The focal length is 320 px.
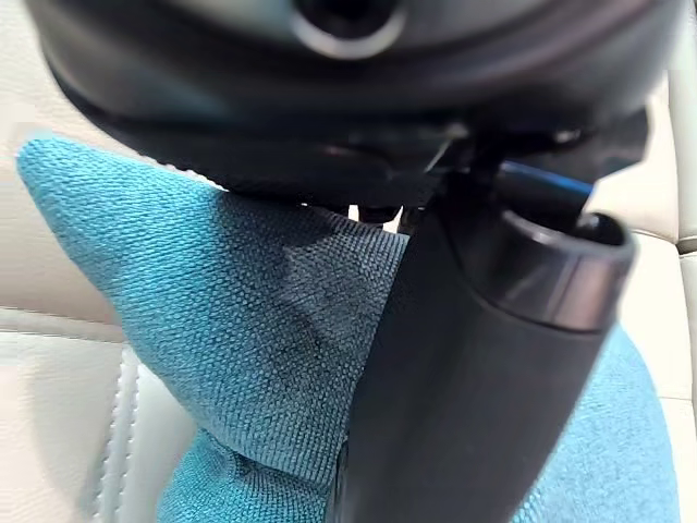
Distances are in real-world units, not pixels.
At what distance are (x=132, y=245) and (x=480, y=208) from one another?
0.250ft

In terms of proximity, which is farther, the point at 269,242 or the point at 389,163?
the point at 269,242

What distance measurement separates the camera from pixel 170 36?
1.61 inches

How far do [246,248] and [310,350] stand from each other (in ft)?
0.095

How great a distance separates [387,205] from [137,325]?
0.214 ft

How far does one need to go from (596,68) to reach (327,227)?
0.056 meters

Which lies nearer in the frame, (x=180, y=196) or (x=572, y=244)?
(x=572, y=244)

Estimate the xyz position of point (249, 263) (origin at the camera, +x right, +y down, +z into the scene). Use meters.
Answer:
(-0.027, -0.004, 0.078)

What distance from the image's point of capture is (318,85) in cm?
4.5

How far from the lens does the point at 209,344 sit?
0.076 m

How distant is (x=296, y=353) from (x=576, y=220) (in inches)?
2.49

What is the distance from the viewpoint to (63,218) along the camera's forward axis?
0.076m

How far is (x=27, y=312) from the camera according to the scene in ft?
0.423

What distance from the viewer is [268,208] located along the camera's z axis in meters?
0.079

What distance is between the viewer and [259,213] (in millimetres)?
79

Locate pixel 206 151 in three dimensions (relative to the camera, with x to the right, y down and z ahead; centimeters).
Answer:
(-2.7, -2.2, 5.6)

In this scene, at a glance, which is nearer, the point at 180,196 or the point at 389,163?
the point at 389,163

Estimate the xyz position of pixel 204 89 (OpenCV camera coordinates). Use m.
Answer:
(-0.022, -0.027, 0.046)

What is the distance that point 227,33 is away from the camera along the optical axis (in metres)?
0.040

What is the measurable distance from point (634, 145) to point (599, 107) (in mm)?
12

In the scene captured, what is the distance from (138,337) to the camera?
7.8 cm
